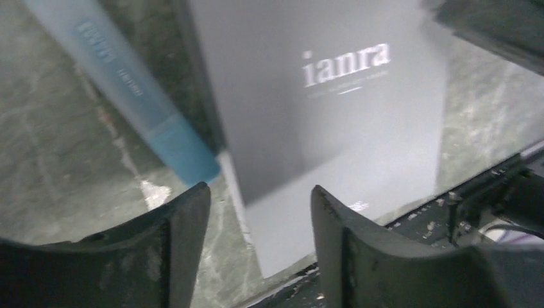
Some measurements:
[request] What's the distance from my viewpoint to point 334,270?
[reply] 9.2cm
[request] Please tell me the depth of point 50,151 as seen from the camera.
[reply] 14.1cm
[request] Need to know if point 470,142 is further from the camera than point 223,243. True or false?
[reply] true
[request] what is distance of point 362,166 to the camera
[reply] 18.0cm
